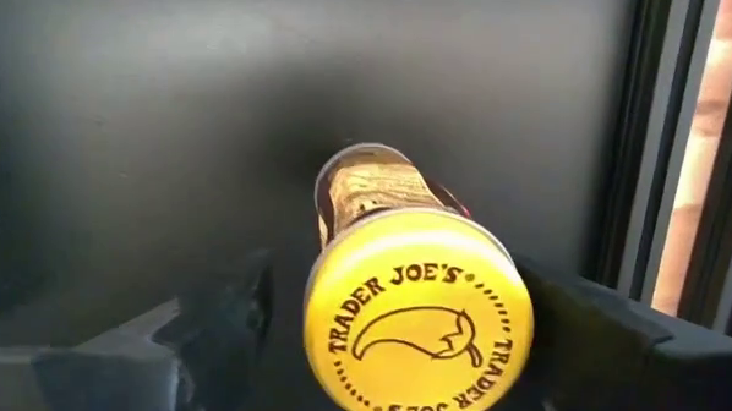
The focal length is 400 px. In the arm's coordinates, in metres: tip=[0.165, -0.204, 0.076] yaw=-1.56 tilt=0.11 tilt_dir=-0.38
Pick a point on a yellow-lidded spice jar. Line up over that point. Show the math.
Yellow-lidded spice jar: pixel (418, 324)
Where the gripper would land: (386, 264)
Offset right in the image ~ 0.001 m
Offset up in the image ~ 0.003 m
Image right, in the arm's axes = (cos(yaw), sin(yaw)) = (cos(-1.56), sin(-1.56)) = (0.011, -1.000)
Image up, in the arm's axes = (-sin(yaw), cos(yaw)) = (1.000, 0.011)
Move = offset right * image right + offset up * image up = 0.001 * (0.011, -1.000) + 0.003 * (1.000, 0.011) = (0.003, -0.001) m
New position = tip + move = (0.165, -0.204) + (0.003, -0.001) = (0.168, -0.205) m
Distance to move = sqrt(0.003**2 + (-0.001)**2) = 0.003 m
Lined up before the move (within 0.02 m)? 0.003 < 0.02, so yes
